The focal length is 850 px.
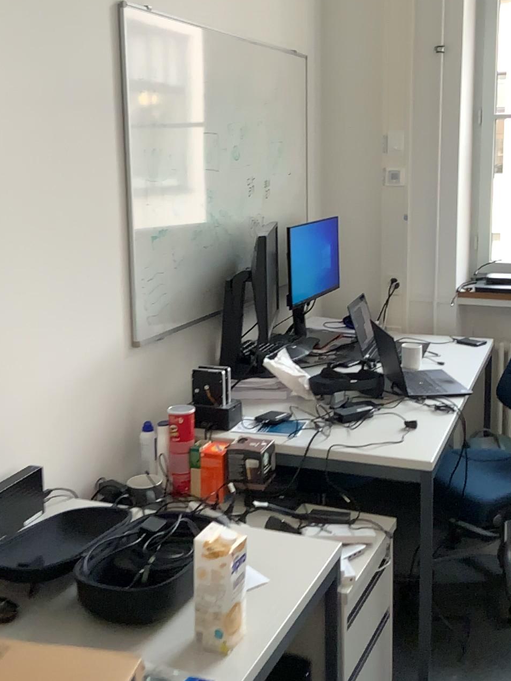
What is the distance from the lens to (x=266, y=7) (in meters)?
3.36

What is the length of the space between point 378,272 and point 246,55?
1337 millimetres

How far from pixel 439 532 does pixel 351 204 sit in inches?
62.9

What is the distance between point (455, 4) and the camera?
374cm

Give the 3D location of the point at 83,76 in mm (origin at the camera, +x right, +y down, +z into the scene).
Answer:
(-469, -716, 2277)

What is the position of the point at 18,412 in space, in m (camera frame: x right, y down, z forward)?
(-0.59, 0.18, 2.15)

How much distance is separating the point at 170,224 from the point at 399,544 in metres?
1.21

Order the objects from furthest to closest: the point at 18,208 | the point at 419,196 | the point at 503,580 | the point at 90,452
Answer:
1. the point at 419,196
2. the point at 503,580
3. the point at 90,452
4. the point at 18,208

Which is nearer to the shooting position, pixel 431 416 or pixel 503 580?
pixel 431 416

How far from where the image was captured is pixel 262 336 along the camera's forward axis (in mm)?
3311

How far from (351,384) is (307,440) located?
1.82ft

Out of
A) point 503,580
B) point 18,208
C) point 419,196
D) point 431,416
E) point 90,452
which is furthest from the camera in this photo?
point 419,196

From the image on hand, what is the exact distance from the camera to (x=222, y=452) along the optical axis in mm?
2474

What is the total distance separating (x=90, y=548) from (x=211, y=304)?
140cm

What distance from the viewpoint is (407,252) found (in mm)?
4004

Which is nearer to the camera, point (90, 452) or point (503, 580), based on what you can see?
point (90, 452)

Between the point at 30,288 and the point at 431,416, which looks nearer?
the point at 30,288

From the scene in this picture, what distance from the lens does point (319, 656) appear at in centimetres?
204

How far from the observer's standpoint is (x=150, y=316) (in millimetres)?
2702

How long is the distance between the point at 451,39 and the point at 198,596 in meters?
3.02

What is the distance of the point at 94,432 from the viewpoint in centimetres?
251

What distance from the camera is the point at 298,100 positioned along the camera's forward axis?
377cm

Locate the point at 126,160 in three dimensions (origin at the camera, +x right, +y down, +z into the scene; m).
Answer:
(-0.38, -0.53, 2.46)
